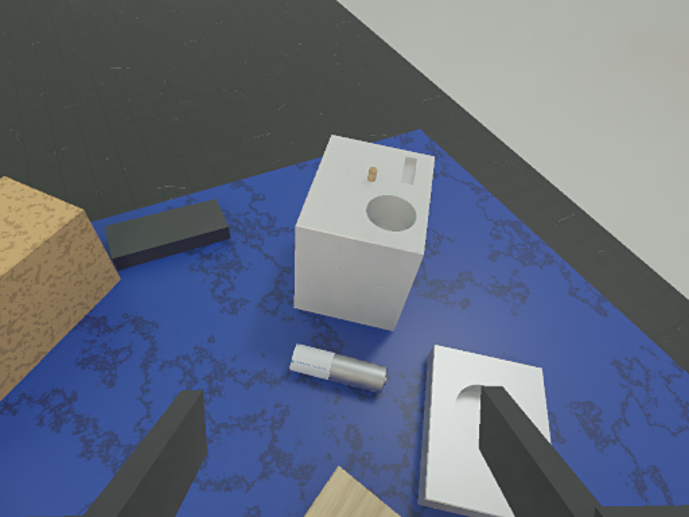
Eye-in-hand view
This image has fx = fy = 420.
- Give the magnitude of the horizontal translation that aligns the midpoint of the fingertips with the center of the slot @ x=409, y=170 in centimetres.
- 15 centimetres
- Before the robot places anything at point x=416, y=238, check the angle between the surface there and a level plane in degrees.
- 0°
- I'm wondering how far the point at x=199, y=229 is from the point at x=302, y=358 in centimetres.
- 11 centimetres
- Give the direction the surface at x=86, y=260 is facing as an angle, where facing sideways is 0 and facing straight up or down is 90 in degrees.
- 0°
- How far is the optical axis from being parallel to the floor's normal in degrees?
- 39°
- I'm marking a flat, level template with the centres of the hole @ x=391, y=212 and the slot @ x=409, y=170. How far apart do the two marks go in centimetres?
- 4 centimetres
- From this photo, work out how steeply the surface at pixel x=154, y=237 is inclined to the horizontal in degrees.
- 0°
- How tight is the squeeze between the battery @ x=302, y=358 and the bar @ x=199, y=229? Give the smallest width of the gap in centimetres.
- 10 centimetres
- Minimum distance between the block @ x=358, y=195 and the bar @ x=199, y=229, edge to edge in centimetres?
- 6 centimetres
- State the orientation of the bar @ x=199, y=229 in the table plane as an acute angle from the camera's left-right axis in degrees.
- 27°
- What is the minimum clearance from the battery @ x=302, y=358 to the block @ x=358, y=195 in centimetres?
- 3 centimetres
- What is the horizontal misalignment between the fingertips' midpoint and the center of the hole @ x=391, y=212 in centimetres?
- 12 centimetres
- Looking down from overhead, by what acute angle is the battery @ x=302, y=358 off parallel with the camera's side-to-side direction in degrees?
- 13°
